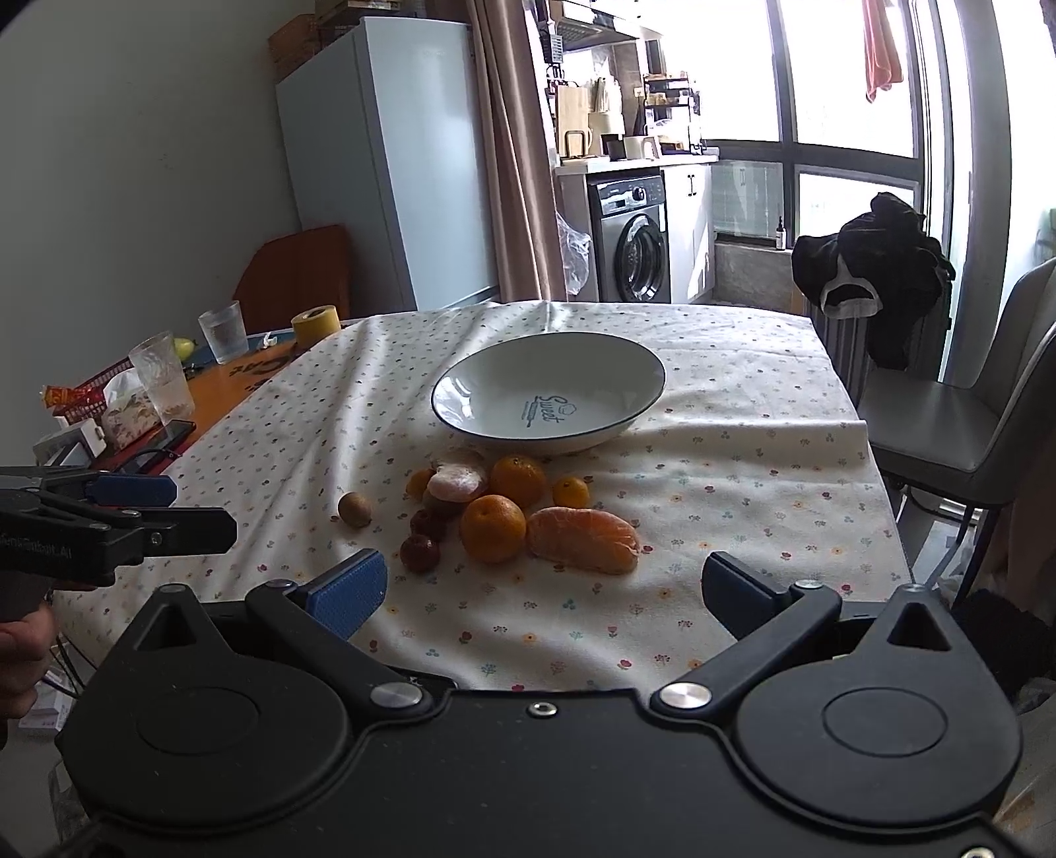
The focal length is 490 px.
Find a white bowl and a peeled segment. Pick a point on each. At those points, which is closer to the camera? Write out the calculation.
White bowl: at (544, 395), depth: about 47.8 cm
Peeled segment: at (595, 540), depth: about 29.2 cm
Comparison: 29.2 < 47.8
Closer: peeled segment
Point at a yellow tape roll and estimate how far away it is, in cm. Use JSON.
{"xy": [313, 326], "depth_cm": 72.4}
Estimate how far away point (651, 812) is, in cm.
3.7
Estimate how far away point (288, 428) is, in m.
0.500
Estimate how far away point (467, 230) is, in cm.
133.1
